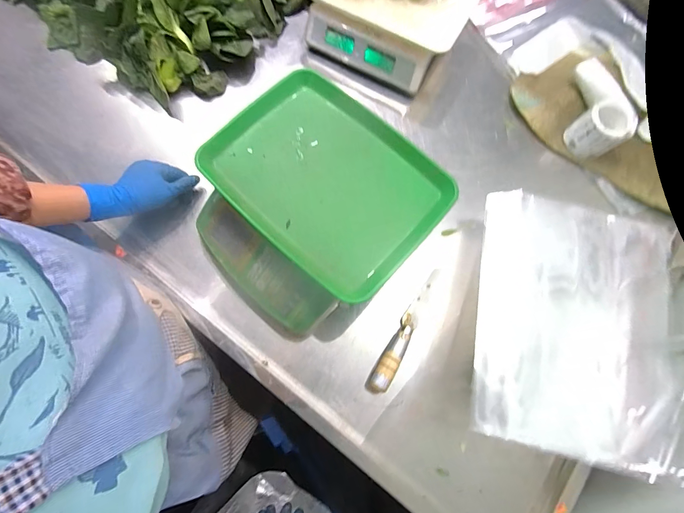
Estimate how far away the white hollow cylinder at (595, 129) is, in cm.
53.8
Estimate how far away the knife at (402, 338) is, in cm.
46.2
